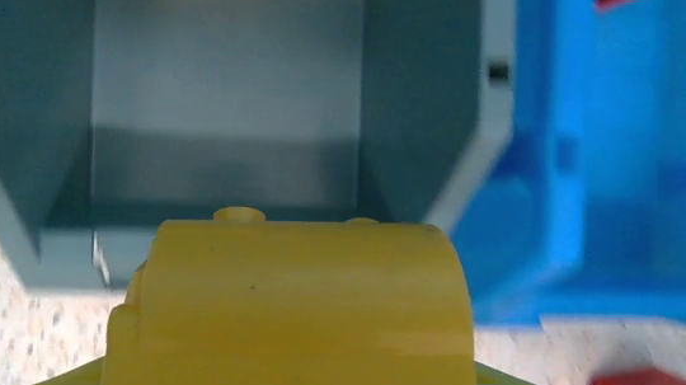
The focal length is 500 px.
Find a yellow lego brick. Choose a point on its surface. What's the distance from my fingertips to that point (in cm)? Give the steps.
Where the fingertips would meet: pixel (286, 381), depth ≈ 9.3 cm
Yellow lego brick: pixel (249, 318), depth ≈ 6.7 cm
Ahead = object depth - fingertip depth = 6.7 - 9.3 = -2.6 cm
Right of the fingertips ≈ -0.5 cm
Down from the fingertips ≈ -1.8 cm
Straight-line distance = sqrt(ahead^2 + right^2 + down^2) = sqrt((-2.6)^2 + (-0.5)^2 + (-1.8)^2) = 3.2 cm
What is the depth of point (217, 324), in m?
0.066
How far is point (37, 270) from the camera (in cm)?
17.5
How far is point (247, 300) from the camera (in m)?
0.067
